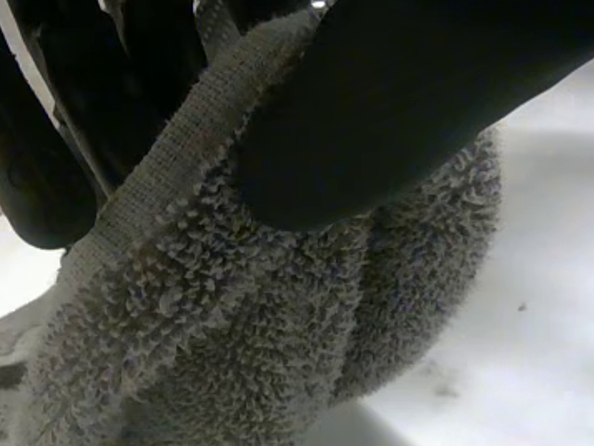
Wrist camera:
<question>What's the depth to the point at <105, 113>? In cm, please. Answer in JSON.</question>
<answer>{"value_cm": 13.2}</answer>
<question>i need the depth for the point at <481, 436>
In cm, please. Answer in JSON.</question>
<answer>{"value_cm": 31.0}</answer>
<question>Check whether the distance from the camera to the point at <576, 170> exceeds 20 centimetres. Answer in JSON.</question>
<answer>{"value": true}</answer>
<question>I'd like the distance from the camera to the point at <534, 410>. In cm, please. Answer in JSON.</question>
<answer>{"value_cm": 31.4}</answer>
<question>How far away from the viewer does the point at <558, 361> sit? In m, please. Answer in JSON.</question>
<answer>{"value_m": 0.333}</answer>
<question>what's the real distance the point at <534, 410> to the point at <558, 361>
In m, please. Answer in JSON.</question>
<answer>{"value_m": 0.032}</answer>
